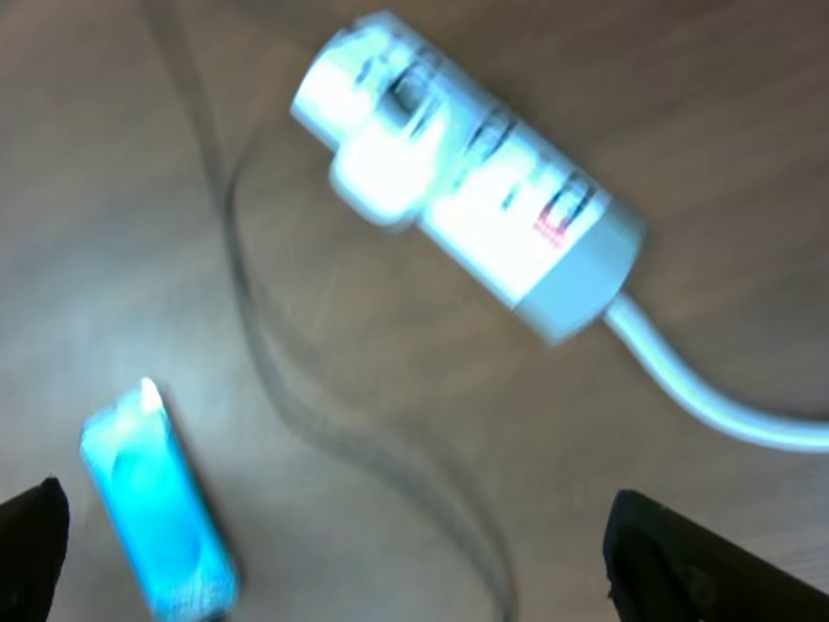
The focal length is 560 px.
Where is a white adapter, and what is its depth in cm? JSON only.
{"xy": [442, 165], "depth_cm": 28.1}
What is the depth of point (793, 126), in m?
0.28
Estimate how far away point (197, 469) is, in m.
0.37
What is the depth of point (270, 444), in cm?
35.7
